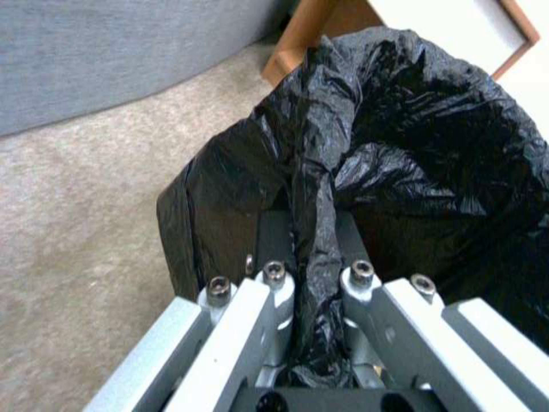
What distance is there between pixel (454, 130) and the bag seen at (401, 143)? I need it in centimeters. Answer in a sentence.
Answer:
The real-world distance between pixel (454, 130) and the bag seen at (401, 143) is approximately 3.2 centimetres.
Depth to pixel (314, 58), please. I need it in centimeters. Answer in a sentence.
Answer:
In this image, the depth of pixel (314, 58) is roughly 13.7 centimetres.
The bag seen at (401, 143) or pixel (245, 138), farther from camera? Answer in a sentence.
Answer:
Of the bag seen at (401, 143) and pixel (245, 138), the camera is farther from the bag seen at (401, 143).
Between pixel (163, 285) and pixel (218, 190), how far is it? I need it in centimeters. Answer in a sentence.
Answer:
Measured in 3D, the distance from pixel (218, 190) to pixel (163, 285) is 24.5 centimetres.
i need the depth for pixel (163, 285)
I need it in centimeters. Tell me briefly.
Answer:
Pixel (163, 285) appears at a camera distance of 35.4 centimetres.
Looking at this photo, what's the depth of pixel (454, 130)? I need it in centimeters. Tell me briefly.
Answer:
The range from the camera to pixel (454, 130) is 17.6 centimetres.
